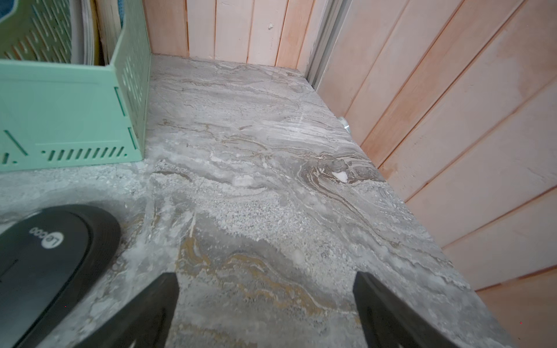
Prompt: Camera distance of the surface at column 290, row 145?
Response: 11.1 inches.

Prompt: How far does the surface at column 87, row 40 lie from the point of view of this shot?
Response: 6.4 inches.

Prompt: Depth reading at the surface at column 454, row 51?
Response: 9.7 inches.

